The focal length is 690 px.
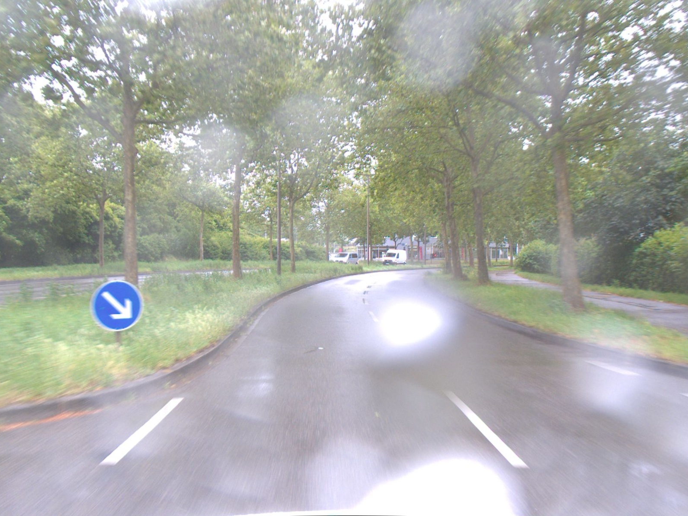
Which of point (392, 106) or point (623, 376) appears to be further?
point (392, 106)

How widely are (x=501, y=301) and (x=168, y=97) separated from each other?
33.8ft

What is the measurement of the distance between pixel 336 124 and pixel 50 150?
74.5ft

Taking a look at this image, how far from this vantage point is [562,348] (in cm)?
1302

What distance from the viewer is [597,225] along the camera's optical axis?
40.6m

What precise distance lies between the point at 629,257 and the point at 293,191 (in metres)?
20.8

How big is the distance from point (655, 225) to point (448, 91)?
23717mm

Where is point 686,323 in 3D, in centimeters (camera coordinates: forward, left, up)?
(1600, -789, -143)

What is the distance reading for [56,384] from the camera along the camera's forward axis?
24.1 feet

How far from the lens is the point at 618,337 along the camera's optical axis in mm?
12977

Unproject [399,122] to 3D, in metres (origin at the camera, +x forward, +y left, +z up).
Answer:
(27.12, -2.17, 5.04)

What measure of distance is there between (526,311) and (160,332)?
10.4m

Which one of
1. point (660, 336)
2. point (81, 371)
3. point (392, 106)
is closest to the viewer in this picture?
point (81, 371)

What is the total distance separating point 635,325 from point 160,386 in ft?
32.0

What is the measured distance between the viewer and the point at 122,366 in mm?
8265

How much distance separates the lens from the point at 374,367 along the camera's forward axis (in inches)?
385

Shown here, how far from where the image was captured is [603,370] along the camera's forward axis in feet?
33.5

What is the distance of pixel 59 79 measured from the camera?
18316mm

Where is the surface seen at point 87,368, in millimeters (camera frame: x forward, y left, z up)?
(7931, 2925, -1201)

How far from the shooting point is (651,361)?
10962mm

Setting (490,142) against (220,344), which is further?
(490,142)

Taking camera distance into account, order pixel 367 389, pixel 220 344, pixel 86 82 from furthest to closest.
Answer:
1. pixel 86 82
2. pixel 220 344
3. pixel 367 389

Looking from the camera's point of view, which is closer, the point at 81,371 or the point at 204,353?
the point at 81,371
